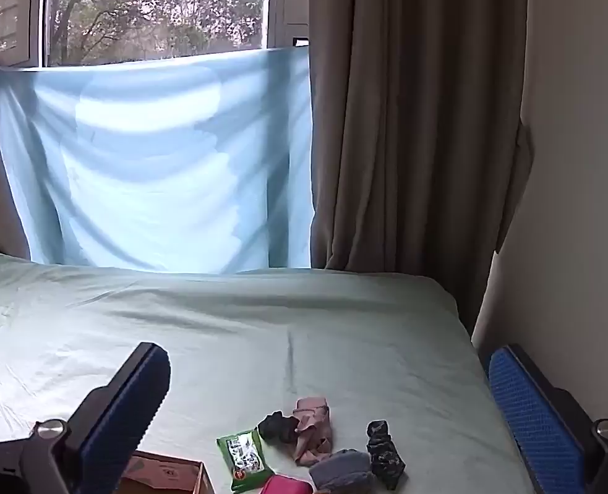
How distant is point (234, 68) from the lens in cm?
93.3

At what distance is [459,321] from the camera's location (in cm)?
80.0

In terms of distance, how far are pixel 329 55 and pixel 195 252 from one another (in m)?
0.71

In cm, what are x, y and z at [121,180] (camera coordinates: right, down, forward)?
(-55.8, -19.7, 105.6)

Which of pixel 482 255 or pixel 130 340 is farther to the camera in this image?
pixel 482 255

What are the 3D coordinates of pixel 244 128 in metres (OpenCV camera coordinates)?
(-0.167, -0.324, 1.002)

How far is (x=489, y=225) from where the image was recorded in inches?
35.18

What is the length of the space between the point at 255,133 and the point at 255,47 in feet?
0.82

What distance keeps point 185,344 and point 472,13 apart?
96.6 centimetres

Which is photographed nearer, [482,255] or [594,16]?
[594,16]

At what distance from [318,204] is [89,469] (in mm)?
876

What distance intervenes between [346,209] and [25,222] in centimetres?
113.7

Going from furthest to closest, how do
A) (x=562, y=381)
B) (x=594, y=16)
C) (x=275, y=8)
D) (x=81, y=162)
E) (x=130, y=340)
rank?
(x=81, y=162), (x=275, y=8), (x=130, y=340), (x=562, y=381), (x=594, y=16)

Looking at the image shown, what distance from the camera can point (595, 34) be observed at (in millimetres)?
471

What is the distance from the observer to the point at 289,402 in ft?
2.06

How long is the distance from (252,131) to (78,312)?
26.03 inches

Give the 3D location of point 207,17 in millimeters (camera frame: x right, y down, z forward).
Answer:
(-284, -646, 916)

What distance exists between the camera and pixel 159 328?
2.561 ft

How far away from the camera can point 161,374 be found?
10.7 cm

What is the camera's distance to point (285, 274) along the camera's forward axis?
2.997ft

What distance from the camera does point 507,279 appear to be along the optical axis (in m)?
0.88

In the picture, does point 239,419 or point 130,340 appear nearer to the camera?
point 239,419

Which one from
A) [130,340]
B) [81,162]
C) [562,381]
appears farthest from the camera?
[81,162]
